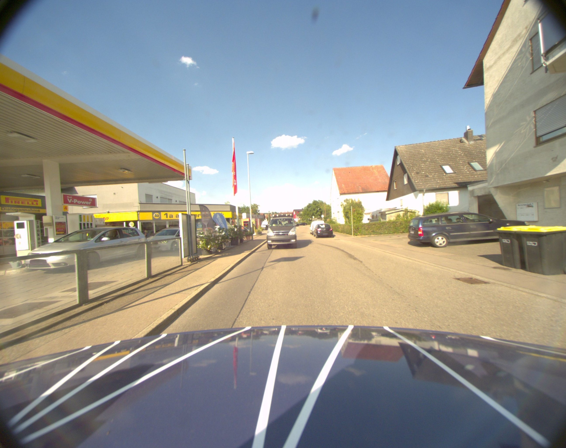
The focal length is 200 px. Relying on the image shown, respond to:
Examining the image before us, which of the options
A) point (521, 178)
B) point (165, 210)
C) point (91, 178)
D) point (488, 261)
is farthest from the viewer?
point (165, 210)

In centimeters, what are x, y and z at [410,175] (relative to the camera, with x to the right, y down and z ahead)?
(1314, -521, 2062)

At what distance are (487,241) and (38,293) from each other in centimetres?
1544

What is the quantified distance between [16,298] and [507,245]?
12.8 meters

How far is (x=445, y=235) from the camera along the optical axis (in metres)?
8.73

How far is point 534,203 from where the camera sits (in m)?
8.76

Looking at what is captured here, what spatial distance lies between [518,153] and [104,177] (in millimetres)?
20448

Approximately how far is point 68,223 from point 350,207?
2143 cm

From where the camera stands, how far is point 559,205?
25.5ft

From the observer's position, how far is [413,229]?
9.78 metres

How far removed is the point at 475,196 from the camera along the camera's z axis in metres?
12.4

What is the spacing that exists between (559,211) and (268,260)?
11831 millimetres

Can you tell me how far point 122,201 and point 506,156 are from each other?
27.7 m

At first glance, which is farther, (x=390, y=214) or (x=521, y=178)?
(x=390, y=214)

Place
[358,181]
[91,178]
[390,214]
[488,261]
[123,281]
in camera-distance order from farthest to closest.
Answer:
[358,181], [390,214], [91,178], [488,261], [123,281]

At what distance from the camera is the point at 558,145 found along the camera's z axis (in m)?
6.85

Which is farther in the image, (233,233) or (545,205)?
(233,233)

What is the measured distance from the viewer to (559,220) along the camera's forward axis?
7850 mm

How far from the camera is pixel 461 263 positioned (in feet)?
21.5

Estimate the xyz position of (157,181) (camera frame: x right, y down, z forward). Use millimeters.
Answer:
(-8269, -2926, 13003)

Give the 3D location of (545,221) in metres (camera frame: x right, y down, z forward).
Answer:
(11.00, -0.22, 8.37)

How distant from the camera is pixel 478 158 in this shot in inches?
796

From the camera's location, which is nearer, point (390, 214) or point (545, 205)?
point (545, 205)
